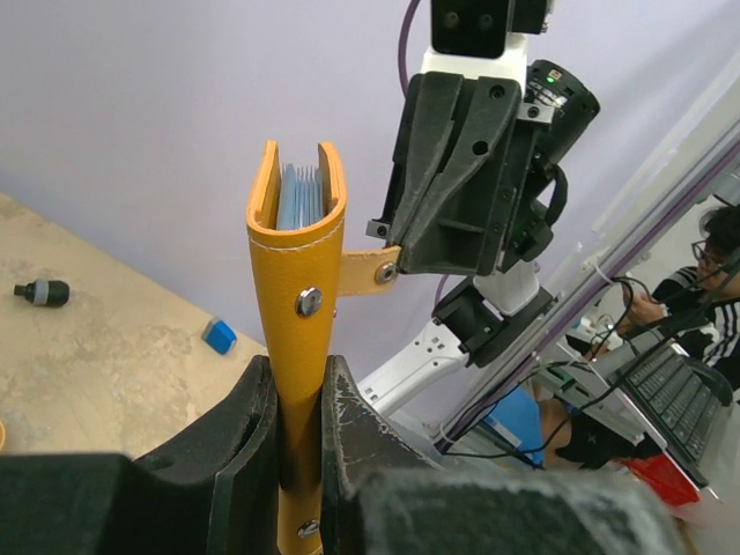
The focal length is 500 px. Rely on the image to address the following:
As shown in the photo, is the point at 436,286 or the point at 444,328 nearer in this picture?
the point at 444,328

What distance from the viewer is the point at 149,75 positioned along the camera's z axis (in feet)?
2.377

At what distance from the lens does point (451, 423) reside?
0.874 metres

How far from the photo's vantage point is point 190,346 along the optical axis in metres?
0.775

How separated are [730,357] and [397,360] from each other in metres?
1.171

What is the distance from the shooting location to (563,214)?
78.7cm

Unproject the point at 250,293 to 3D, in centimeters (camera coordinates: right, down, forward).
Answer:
(-21.2, 2.8, 86.3)

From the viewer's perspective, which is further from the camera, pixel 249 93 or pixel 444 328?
pixel 249 93

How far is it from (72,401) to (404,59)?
61.9cm

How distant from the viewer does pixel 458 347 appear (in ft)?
1.963

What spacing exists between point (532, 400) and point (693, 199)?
0.654 meters

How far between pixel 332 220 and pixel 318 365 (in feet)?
0.116

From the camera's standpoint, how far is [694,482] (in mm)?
566

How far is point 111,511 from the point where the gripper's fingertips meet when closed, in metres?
0.118

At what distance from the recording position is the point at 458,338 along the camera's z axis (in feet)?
2.011

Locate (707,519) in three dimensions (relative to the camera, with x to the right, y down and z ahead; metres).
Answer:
(1.613, 1.166, 2.489)

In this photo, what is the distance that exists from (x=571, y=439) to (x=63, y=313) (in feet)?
4.438

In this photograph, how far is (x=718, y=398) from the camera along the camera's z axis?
2.623 ft

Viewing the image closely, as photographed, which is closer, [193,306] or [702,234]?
[193,306]

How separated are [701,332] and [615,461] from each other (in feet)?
1.649

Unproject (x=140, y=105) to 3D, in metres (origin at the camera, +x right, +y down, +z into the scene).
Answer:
(-0.358, -0.267, 0.745)

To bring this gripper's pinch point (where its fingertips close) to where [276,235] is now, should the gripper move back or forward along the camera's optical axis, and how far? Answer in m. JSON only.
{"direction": "back", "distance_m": 0.057}

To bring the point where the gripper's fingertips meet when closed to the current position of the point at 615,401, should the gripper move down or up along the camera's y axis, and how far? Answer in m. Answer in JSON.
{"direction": "down", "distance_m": 0.125}

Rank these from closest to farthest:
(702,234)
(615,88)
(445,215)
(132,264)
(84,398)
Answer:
(445,215), (84,398), (615,88), (132,264), (702,234)

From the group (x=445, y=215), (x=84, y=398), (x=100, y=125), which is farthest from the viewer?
(x=100, y=125)

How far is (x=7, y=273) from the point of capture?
0.680 meters

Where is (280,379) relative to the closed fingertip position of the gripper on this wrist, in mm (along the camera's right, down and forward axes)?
(-1, -4, -37)
